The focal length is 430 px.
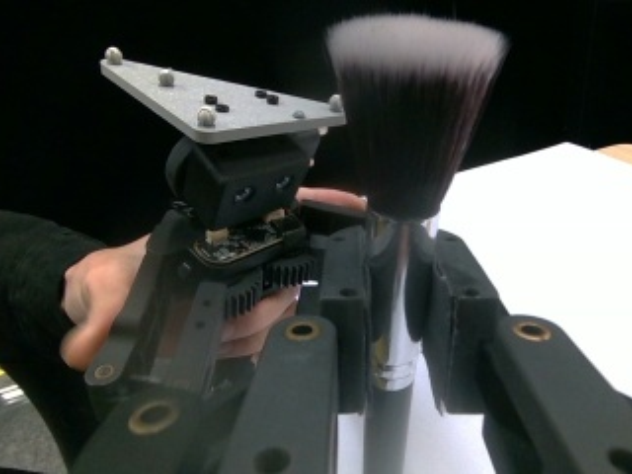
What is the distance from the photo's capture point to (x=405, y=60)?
0.215 ft

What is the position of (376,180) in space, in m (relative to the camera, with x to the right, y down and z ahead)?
(0.011, -0.010, 0.078)

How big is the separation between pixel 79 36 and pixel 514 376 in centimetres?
91.8

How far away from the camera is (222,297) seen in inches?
6.36

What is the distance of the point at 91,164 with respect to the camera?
34.24 inches

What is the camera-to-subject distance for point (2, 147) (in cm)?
83.6

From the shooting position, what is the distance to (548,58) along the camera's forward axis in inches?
35.04

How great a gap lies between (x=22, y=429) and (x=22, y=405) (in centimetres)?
10.0

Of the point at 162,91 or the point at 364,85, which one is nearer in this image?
the point at 364,85

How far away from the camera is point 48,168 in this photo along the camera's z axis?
863 mm

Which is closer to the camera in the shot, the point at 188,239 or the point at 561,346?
the point at 561,346

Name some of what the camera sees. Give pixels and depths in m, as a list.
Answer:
- black-handled makeup brush (399, 228): 0.080 m

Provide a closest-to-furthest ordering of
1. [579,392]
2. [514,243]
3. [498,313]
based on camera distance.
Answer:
[579,392], [498,313], [514,243]

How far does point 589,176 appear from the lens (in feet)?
1.558

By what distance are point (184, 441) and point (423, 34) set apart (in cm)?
6.7

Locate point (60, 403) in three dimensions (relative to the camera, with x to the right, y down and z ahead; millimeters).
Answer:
(-247, 162, 437)

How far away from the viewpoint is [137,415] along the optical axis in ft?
0.186

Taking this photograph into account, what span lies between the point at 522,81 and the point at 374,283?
3.237 feet
